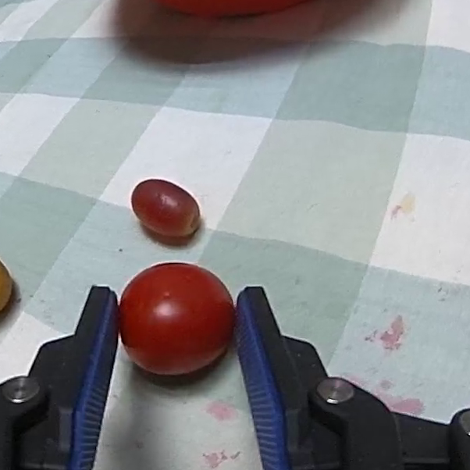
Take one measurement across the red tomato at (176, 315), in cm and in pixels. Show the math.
True span ≈ 3.0 cm
Opposite edges: (176, 262), (176, 374)
Span in pixels = 374 − 262 = 112 px
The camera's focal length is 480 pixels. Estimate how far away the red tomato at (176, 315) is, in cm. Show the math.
Distance from the camera = focal length × true span ÷ span in pixels = 480 × 3.0 ÷ 112 = 12.9 cm
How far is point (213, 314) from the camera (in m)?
0.12
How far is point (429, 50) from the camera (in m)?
0.18
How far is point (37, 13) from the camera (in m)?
0.35
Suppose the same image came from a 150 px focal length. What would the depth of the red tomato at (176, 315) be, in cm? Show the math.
Distance from the camera = focal length × true span ÷ span in pixels = 150 × 3.0 ÷ 112 = 4.0 cm
